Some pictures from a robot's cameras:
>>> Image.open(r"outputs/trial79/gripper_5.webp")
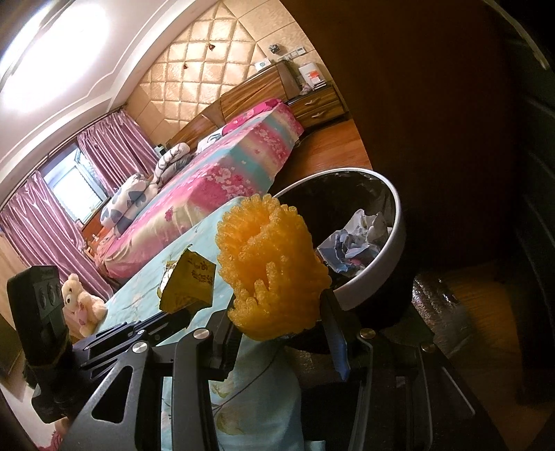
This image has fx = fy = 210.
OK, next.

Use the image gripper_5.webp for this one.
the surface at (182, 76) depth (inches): 76
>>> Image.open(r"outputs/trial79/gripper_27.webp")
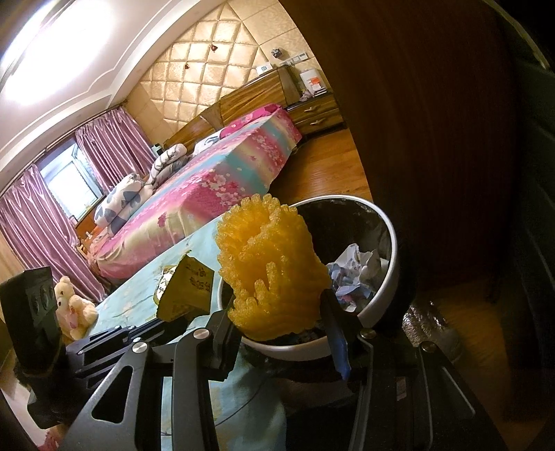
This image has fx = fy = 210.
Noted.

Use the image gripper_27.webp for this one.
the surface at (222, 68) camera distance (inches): 72
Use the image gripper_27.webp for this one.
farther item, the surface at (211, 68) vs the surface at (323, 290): surface at (211, 68)
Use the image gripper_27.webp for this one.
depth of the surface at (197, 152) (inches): 87
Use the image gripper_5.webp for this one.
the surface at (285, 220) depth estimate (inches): 4
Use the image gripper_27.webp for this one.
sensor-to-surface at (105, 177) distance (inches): 79
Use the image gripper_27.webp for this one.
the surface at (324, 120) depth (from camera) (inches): 73
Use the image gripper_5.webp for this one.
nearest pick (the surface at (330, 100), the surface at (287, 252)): surface at (287, 252)
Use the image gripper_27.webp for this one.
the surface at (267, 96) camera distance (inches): 75
